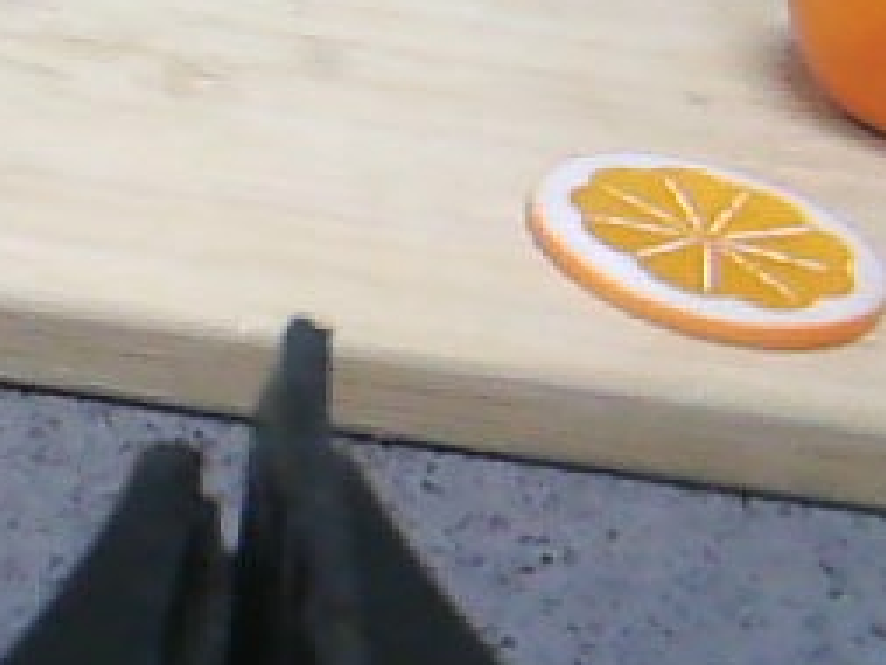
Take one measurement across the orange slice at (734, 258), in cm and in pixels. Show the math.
True span ≈ 5.7 cm
Edge pixels: (534, 199), (883, 303)
Span in pixels = √((883 - 534)² + (303 - 199)²) = 364 px
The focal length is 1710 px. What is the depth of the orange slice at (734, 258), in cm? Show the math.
Depth = focal length × true span / span in pixels = 1710 × 5.7 / 364 = 26.8 cm
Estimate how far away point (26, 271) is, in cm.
25.5
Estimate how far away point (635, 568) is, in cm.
23.8
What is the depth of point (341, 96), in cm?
32.5
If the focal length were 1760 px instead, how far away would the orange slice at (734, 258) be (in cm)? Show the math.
Depth = focal length × true span / span in pixels = 1760 × 5.7 / 364 = 27.6 cm
